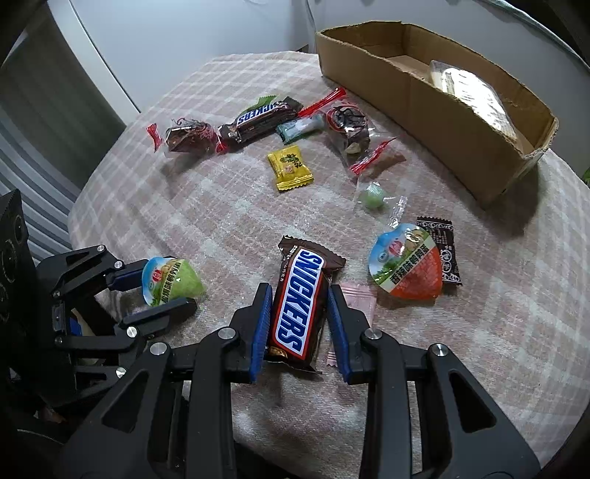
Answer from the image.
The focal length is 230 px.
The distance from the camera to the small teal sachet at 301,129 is 0.193 m.
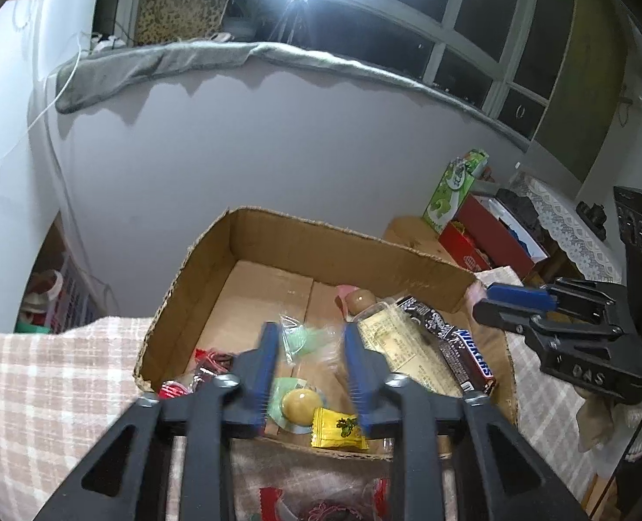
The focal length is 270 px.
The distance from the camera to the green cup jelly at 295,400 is 0.163 m.
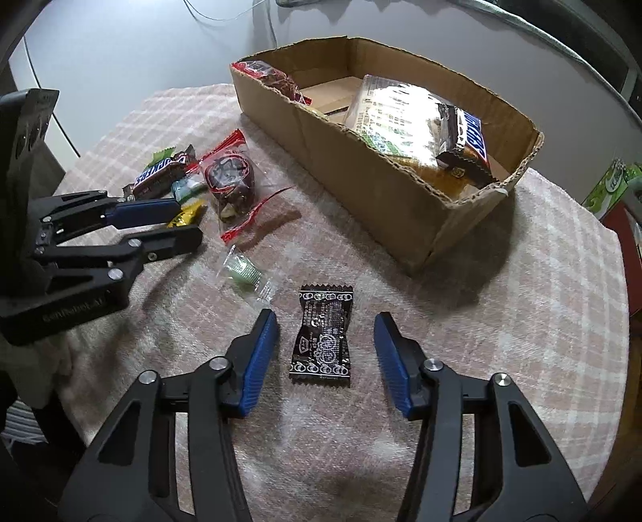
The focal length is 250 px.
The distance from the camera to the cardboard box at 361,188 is 0.124 m.
